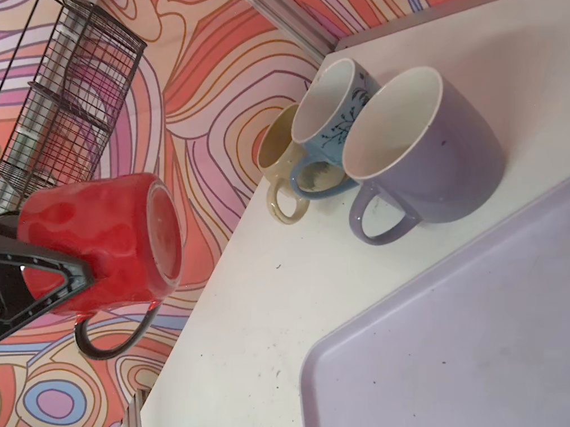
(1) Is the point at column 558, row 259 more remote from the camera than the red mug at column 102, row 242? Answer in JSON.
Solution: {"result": true}
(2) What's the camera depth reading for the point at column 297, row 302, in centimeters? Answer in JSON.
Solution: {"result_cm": 44.0}
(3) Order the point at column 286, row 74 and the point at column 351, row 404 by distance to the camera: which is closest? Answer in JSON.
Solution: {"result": "point at column 351, row 404"}
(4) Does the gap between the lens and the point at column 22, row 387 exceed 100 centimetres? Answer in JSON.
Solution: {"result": false}
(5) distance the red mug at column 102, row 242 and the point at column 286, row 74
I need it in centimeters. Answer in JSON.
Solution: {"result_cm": 58.8}
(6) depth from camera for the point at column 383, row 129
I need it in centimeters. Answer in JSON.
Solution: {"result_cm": 35.5}
